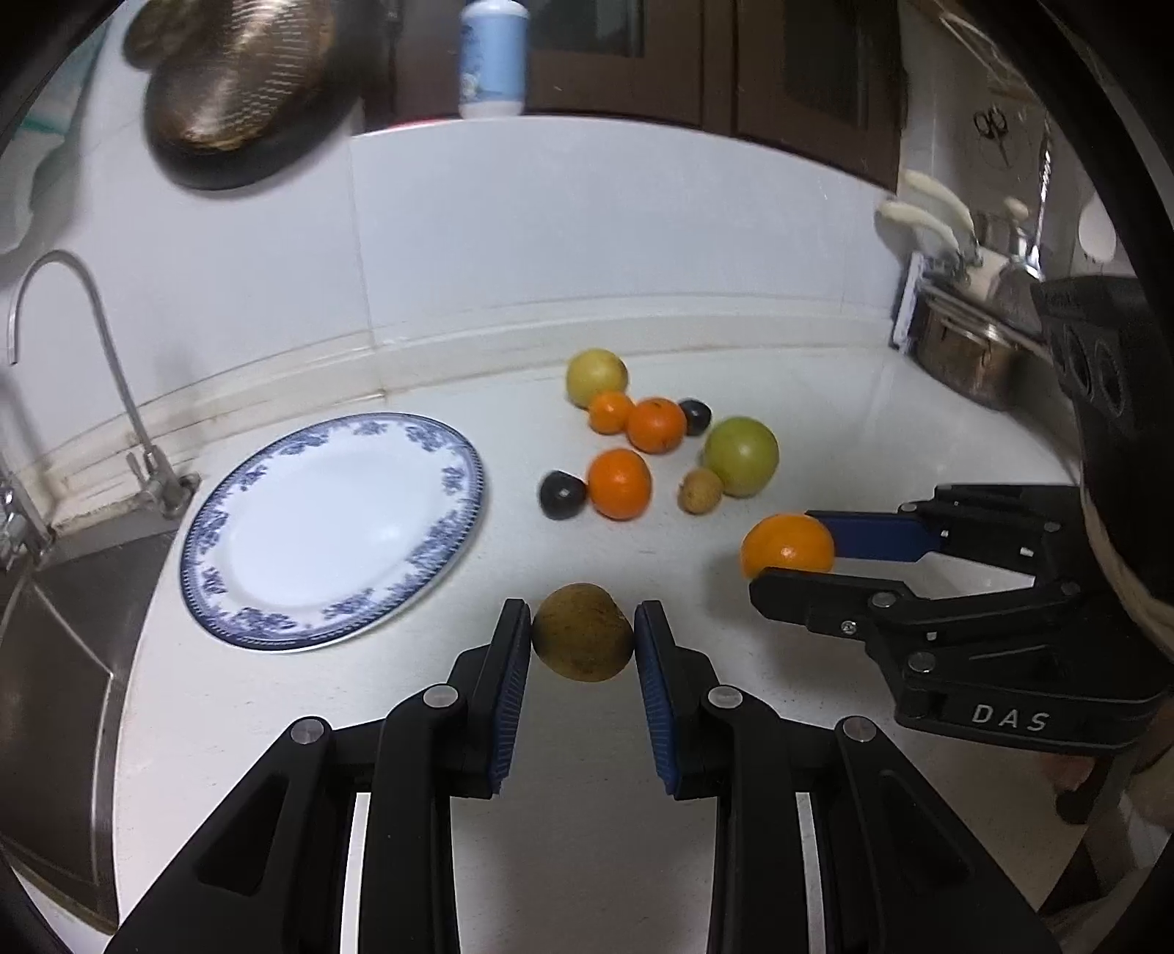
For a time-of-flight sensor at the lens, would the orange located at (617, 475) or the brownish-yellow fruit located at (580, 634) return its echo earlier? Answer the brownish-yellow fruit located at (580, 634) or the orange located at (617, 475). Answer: The brownish-yellow fruit.
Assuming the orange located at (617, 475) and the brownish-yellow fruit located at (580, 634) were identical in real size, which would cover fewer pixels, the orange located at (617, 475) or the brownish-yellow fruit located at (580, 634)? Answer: The orange.
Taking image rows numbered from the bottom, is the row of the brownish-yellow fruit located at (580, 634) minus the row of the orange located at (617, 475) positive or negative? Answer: Negative.
